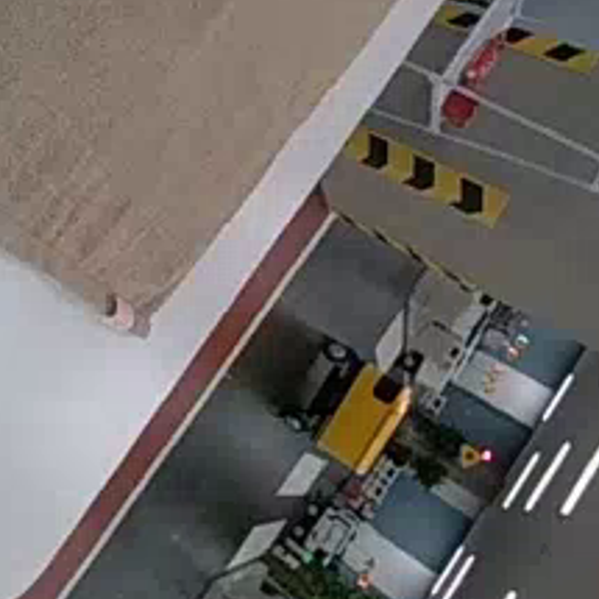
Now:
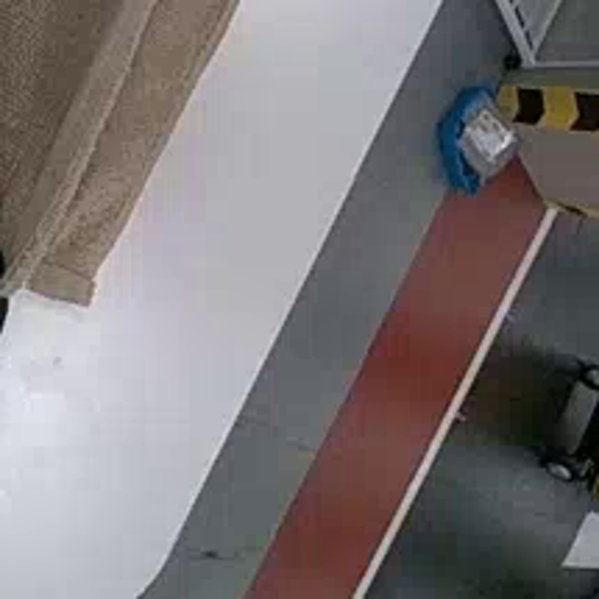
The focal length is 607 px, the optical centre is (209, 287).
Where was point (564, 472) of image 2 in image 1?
[296, 424]
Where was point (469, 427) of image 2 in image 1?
[233, 384]
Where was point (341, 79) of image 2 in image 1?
[241, 248]
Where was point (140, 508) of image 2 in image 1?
[44, 533]
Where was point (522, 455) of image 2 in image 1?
[268, 408]
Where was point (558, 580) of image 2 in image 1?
[269, 505]
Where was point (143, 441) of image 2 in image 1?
[59, 490]
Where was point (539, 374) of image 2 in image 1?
[293, 344]
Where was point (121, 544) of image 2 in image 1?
[25, 558]
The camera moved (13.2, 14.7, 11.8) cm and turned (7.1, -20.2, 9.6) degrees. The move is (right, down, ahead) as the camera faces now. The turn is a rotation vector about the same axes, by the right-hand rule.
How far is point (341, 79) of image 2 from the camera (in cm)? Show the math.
Match in image 1: (241, 248)
Lens distortion: small
Corrected for the turn = (241, 248) rotated by (-7.1, 20.2, -9.6) degrees = (467, 299)
Parallax in y = 299 - 79 = 220 px
Pixels from centre = 299 - 287 = 12 px
Depth = (focal length * move down - pixels from centre * move ahead) / parallax = (607 * 14.7 - 12 * 11.8) / 220 = (8922.9 - 141.6) / 220 = 8781.3 / 220 = 39.9 cm
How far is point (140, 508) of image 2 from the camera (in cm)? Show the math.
Match in image 1: (44, 533)
Lens distortion: small
Corrected for the turn = (44, 533) rotated by (-7.1, 20.2, -9.6) degrees = (309, 627)
Parallax in x = 309 - 140 = 169 px
Pixels from centre = 309 - 209 = 100 px
Depth = (focal length * move right - pixels from centre * move ahead) / parallax = (607 * 13.2 - 100 * 11.8) / 169 = (8012.4 - 1180) / 169 = 6832.4 / 169 = 40.4 cm
